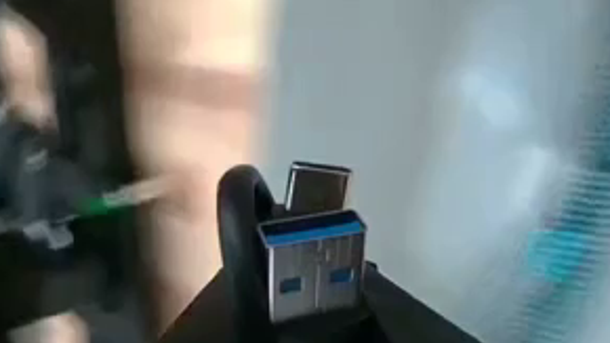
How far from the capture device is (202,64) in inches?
12.61

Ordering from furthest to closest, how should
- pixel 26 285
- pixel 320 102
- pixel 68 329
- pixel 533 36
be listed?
pixel 68 329
pixel 26 285
pixel 320 102
pixel 533 36

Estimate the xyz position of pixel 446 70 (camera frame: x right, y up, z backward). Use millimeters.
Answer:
(45, 33, -229)

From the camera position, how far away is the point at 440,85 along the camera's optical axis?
23.2cm

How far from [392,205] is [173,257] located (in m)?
0.167

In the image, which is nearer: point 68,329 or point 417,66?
point 417,66

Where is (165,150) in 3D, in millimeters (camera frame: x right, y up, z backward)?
(-76, 11, -363)

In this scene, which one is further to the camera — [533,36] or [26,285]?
[26,285]

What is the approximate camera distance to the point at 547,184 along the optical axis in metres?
0.215

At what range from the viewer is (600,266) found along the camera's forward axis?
21.0cm

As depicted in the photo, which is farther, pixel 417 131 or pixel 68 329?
pixel 68 329

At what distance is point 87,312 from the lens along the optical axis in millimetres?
417

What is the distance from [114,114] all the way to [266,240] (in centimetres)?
31.6

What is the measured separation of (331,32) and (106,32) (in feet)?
0.519

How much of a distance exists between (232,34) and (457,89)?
114 millimetres

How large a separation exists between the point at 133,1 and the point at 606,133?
242 millimetres

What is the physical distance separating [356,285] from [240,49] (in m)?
0.226

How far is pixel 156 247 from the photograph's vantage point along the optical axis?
39.3 cm

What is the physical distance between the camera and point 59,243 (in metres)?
0.393

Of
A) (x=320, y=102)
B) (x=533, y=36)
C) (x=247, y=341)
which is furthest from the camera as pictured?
(x=320, y=102)

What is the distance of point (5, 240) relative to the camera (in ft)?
1.241

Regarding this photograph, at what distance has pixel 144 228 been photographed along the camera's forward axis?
39.7 cm

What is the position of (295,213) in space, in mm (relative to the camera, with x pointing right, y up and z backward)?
(-2, -6, -90)
